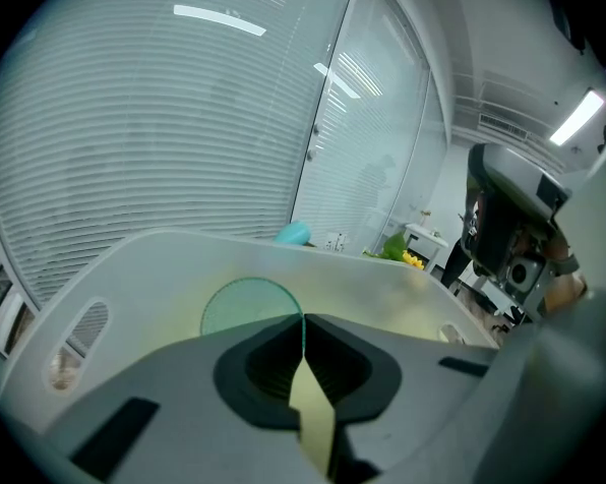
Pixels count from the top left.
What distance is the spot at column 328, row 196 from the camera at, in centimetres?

68.3 centimetres

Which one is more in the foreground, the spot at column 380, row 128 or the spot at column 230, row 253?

The spot at column 230, row 253

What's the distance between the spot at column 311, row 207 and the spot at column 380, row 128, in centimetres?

60.3 centimetres

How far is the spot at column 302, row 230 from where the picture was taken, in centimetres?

45.9 centimetres

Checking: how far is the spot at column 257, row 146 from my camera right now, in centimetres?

39.5 centimetres

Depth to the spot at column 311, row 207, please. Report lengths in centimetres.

64.8 centimetres

